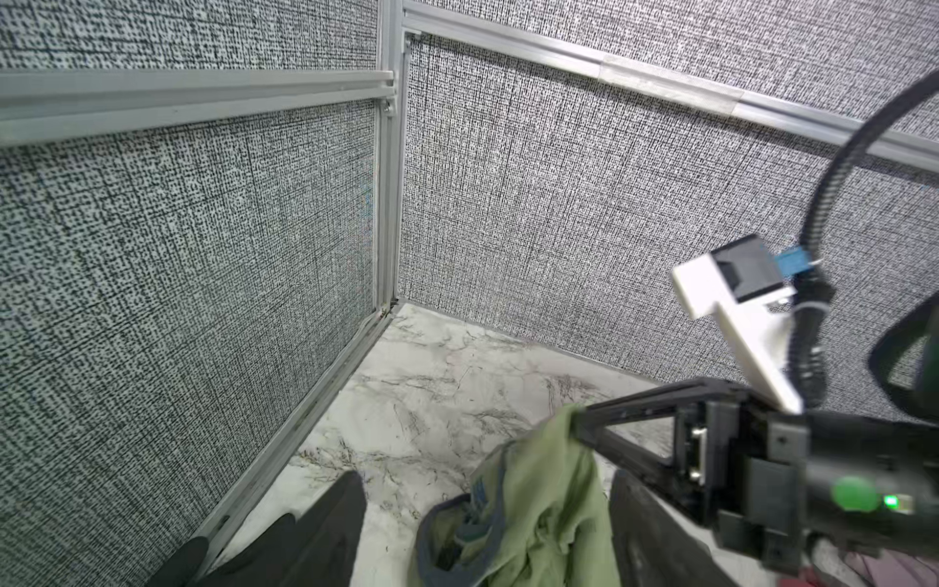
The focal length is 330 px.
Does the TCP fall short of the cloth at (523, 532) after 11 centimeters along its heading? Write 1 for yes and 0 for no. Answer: 0
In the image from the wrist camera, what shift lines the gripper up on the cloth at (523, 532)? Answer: 2.8 centimeters right and 13.2 centimeters down to line up with the cloth at (523, 532).
